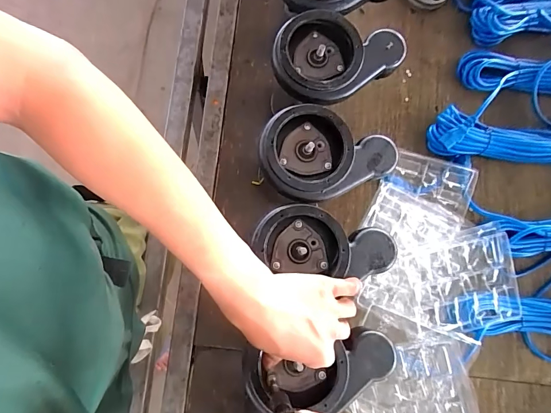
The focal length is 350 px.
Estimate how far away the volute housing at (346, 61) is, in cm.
46.1
